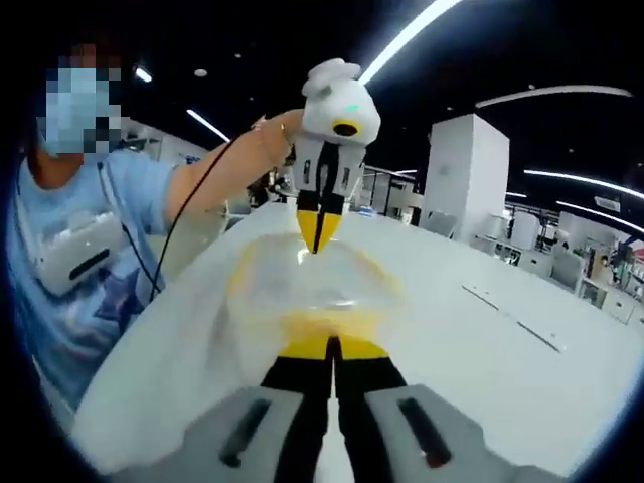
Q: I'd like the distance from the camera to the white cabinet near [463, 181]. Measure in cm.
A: Roughly 252.5 cm from the viewpoint.
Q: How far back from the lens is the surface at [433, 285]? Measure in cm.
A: Estimated at 40.7 cm.
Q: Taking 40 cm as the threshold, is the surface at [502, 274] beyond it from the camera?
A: yes
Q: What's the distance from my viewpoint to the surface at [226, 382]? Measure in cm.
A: About 12.6 cm from the camera.
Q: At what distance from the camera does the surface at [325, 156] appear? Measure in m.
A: It's about 0.230 m away.
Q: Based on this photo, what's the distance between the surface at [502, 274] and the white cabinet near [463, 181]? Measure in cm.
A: Estimated: 251.9 cm.
